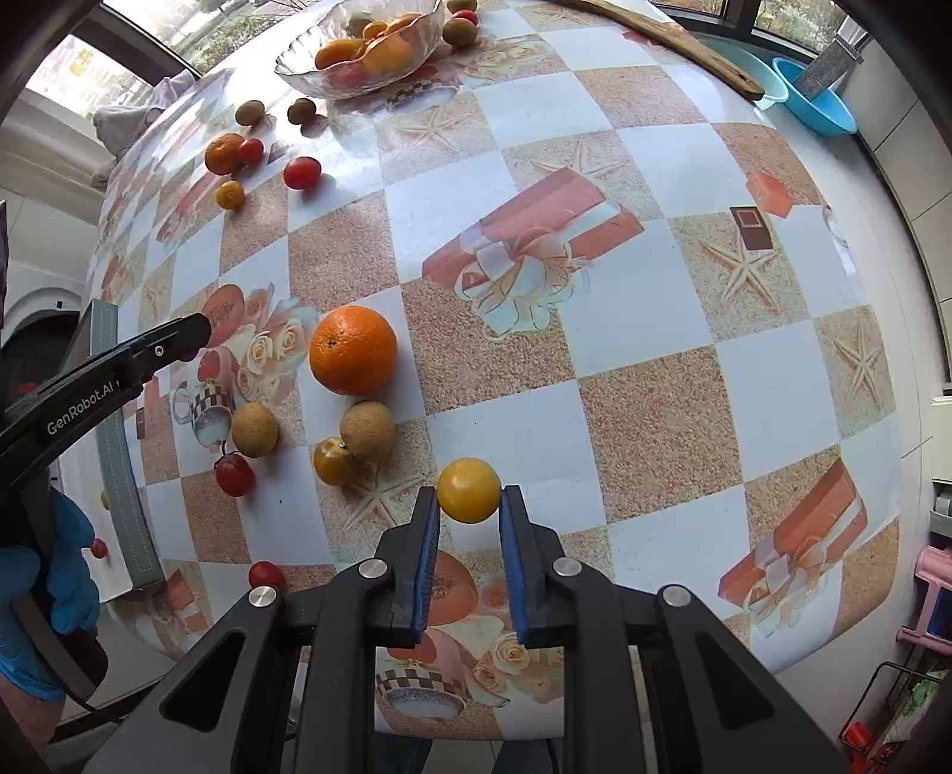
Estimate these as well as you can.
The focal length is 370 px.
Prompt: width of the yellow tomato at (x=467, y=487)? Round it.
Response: 2 cm wide.

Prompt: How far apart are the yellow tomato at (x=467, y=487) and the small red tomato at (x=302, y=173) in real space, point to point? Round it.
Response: approx 20 cm

